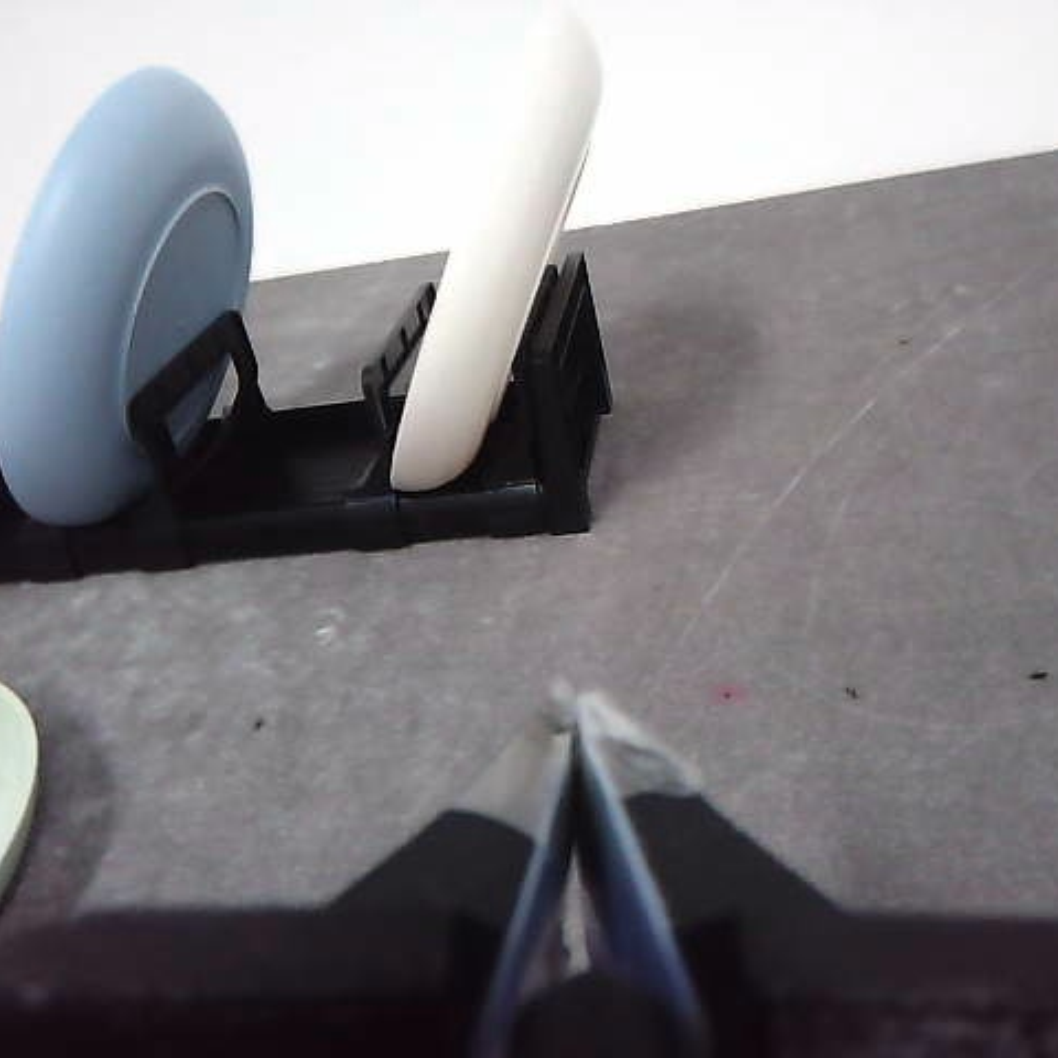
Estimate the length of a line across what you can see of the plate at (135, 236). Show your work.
Real size ~ 17.6 cm
Opposite edges: (13, 496), (214, 103)
Size in the image = sqrt((214 - 13)**2 + (496 - 103)**2) = 441 px
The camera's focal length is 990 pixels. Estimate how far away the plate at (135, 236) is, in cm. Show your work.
Distance = focal length * real size / size in the image = 990 * 17.6 / 441 = 39.5 cm
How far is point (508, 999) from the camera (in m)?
0.081
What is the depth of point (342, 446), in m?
0.500
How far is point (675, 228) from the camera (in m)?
0.704
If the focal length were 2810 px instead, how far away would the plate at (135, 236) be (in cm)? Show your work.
Distance = focal length * real size / size in the image = 2810 * 17.6 / 441 = 112.1 cm
